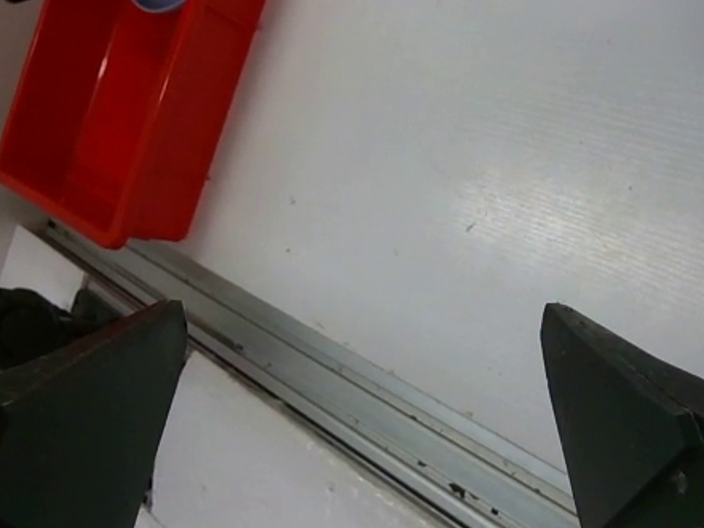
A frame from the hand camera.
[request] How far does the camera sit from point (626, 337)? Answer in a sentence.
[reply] That's 32.2 cm.
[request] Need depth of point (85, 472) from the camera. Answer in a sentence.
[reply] The camera is 10.5 cm from point (85, 472).
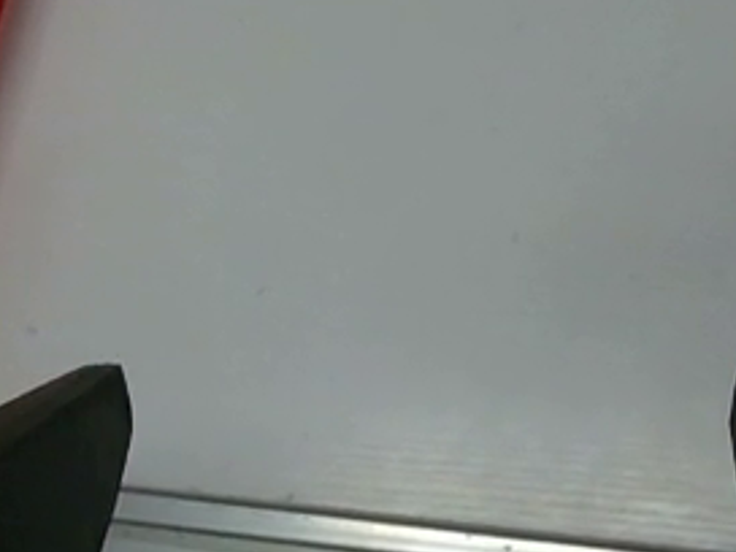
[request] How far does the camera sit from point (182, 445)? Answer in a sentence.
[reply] That's 56.8 cm.
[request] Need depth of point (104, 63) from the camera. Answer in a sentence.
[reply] The camera is 70.3 cm from point (104, 63).
